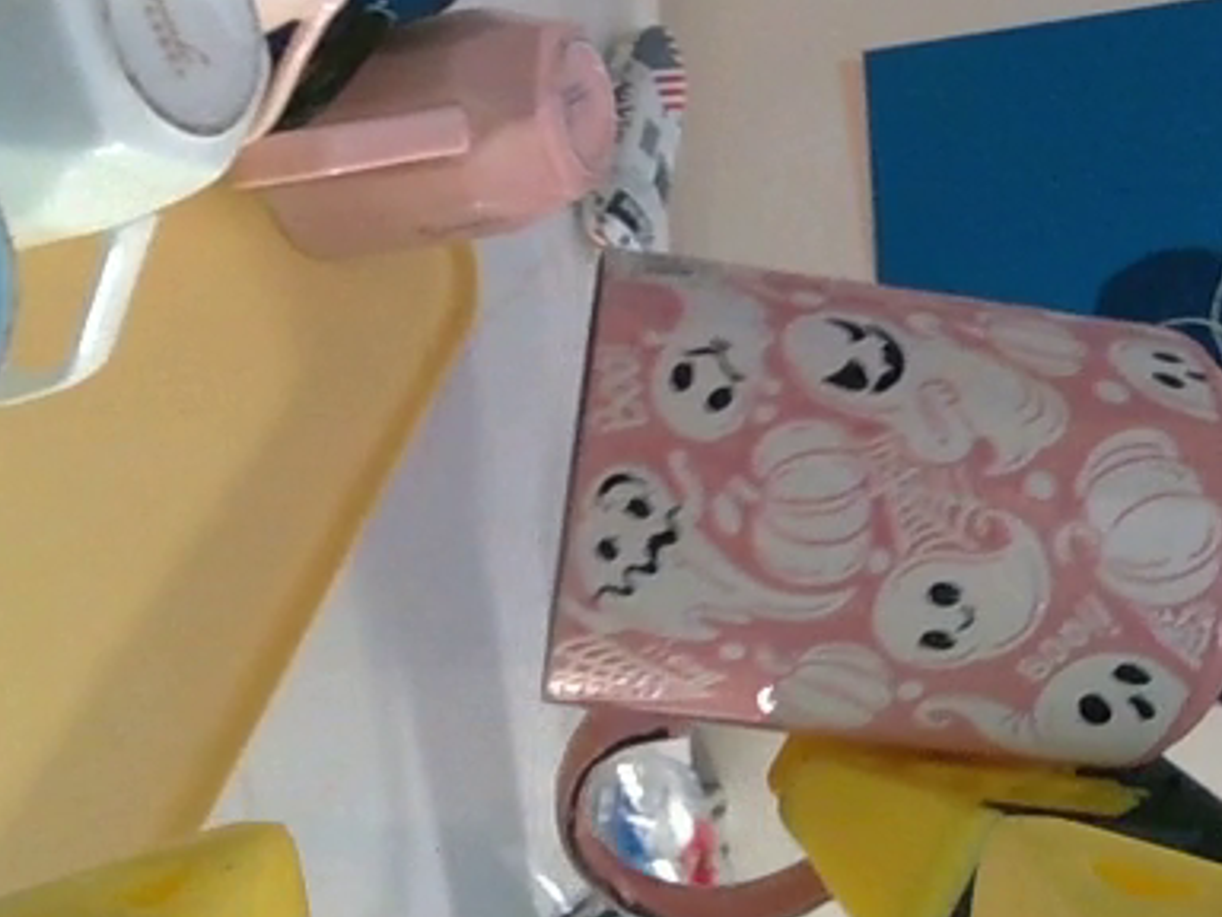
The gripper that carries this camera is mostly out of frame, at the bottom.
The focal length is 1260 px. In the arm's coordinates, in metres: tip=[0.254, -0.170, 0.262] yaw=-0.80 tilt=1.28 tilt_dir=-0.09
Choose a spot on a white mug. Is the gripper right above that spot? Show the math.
White mug: pixel (17, 7)
Spot straight below the gripper: left of the picture
Gap right in the picture ≈ 0.052 m
Gap up in the picture ≈ 0.135 m
Picture right, in the arm's axes = (cos(yaw), sin(yaw)) = (cos(-0.80), sin(-0.80)) = (0.697, -0.717)
Picture up, in the arm's axes = (-sin(yaw), cos(yaw)) = (0.717, 0.697)
Move = gap right × picture right + gap up × picture up = 0.052 × (0.697, -0.717) + 0.135 × (0.717, 0.697) = (0.133, 0.057) m
Goal = tip + move = (0.254, -0.170) + (0.133, 0.057) = (0.387, -0.113) m
Length of the move = √(0.133² + 0.057²) = 0.145 m
Lined up (within 0.02 m)? 0.145 ≥ 0.02, so no
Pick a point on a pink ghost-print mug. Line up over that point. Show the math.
Pink ghost-print mug: pixel (905, 495)
Spot straight below the gripper: left of the picture
Gap right in the picture ≈ 0.107 m
Gap up in the picture ≈ 0.045 m
Picture right, in the arm's axes = (cos(yaw), sin(yaw)) = (cos(-0.80), sin(-0.80)) = (0.697, -0.717)
Picture up, in the arm's axes = (-sin(yaw), cos(yaw)) = (0.717, 0.697)
Move = gap right × picture right + gap up × picture up = 0.107 × (0.697, -0.717) + 0.045 × (0.717, 0.697) = (0.107, -0.045) m
Goal = tip + move = (0.254, -0.170) + (0.107, -0.045) = (0.361, -0.215) m
Length of the move = √(0.107² + (-0.045)²) = 0.116 m
Lined up before moving (within 0.02 m)? 0.116 ≥ 0.02, so no
